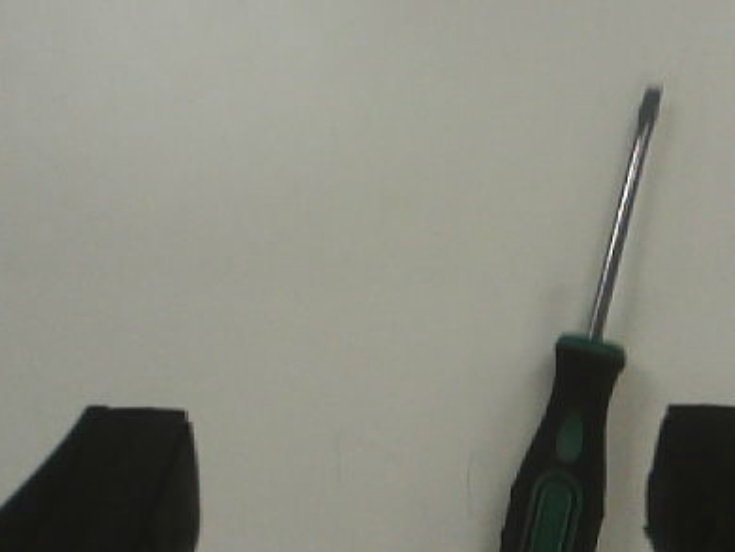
Compute the depth of the spot at pixel (247, 434) in camera coordinates.
=> 0.376 metres
At which pixel can you see the flat screwdriver, and how far away, in meters?
=> (585, 372), 0.324 metres
